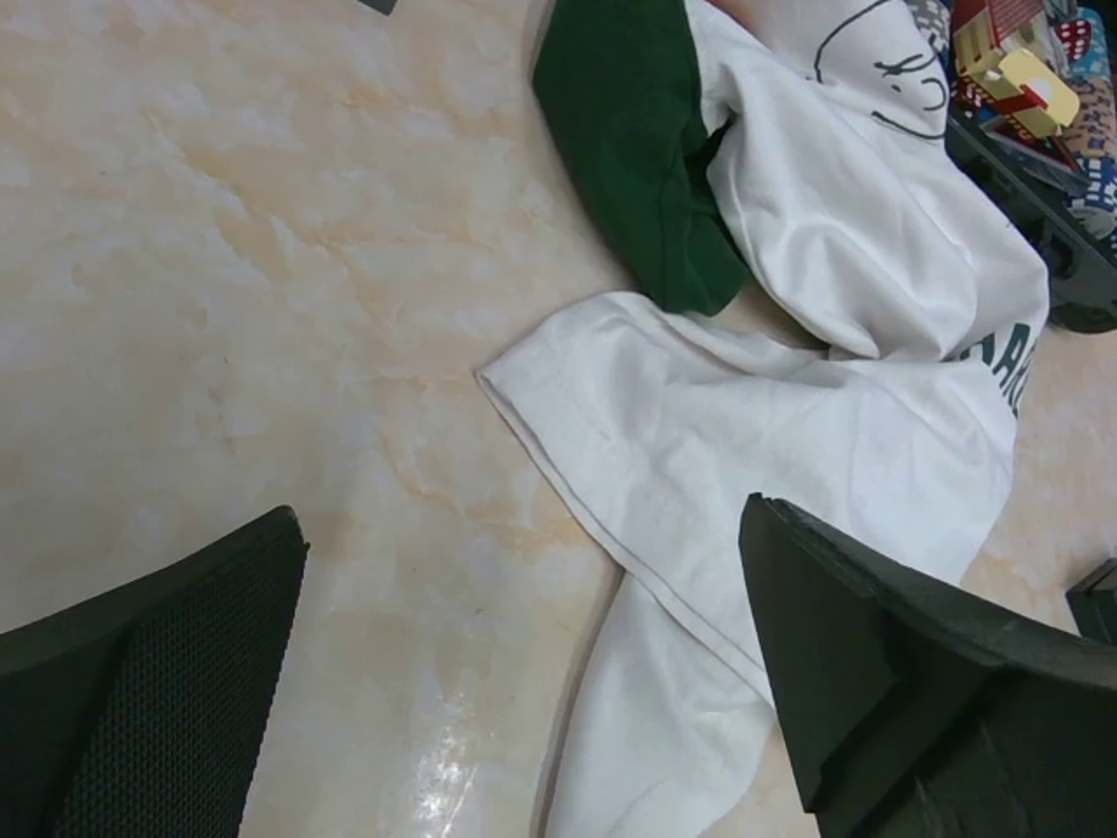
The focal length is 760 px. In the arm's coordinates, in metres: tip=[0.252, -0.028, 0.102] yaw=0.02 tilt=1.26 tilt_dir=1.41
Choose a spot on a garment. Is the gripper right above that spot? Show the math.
Garment: pixel (674, 414)
Where the gripper would land: (376, 575)
Offset right in the picture: about 0.102 m
Offset up in the picture: about 0.064 m
Picture right, in the arm's axes = (cos(yaw), sin(yaw)) = (cos(0.02), sin(0.02)) = (1.000, 0.020)
Picture up, in the arm's axes = (-sin(yaw), cos(yaw)) = (-0.020, 1.000)
Move = offset right * picture right + offset up * picture up = 0.102 * (1.000, 0.020) + 0.064 * (-0.020, 1.000) = (0.101, 0.066) m
New position = tip + move = (0.252, -0.028) + (0.101, 0.066) = (0.353, 0.038) m
Distance to move = sqrt(0.101^2 + 0.066^2) = 0.121 m
Lined up (within 0.02 m)? 0.121 >= 0.02, so no
